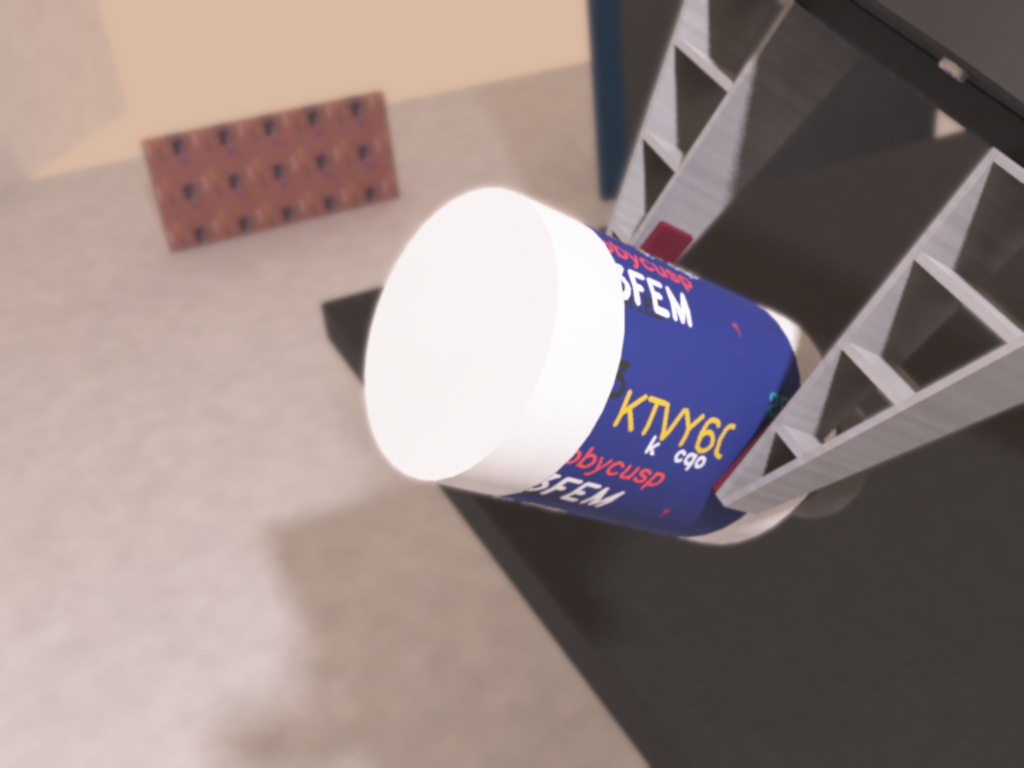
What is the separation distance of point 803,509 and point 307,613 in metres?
1.616

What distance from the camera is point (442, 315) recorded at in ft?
0.629

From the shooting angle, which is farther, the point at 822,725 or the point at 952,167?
the point at 952,167

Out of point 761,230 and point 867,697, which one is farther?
point 761,230

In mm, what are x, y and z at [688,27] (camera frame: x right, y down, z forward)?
(37, -75, 231)

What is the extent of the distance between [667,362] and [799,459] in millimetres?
28

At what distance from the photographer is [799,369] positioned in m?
0.213

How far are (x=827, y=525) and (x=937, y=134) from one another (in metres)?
3.392

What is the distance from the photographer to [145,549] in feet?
6.481

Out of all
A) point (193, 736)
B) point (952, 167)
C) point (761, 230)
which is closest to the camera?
point (761, 230)

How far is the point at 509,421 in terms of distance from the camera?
0.172 meters

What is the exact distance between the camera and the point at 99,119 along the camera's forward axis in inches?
183.86

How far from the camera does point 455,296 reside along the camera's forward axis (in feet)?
0.624

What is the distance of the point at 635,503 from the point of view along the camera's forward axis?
0.199 m

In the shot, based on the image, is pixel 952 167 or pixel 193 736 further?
pixel 193 736

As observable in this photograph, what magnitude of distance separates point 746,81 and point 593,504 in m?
0.087

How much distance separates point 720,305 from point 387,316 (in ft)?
0.202

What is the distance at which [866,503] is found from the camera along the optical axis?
492 mm

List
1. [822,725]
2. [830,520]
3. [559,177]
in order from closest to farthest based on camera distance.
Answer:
1. [822,725]
2. [830,520]
3. [559,177]

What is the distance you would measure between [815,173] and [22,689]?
1.427m

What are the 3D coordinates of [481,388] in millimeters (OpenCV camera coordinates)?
(-5, 1, 179)

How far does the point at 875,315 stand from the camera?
18.2 centimetres

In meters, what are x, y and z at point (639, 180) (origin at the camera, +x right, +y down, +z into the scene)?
(0.027, -0.044, 0.237)
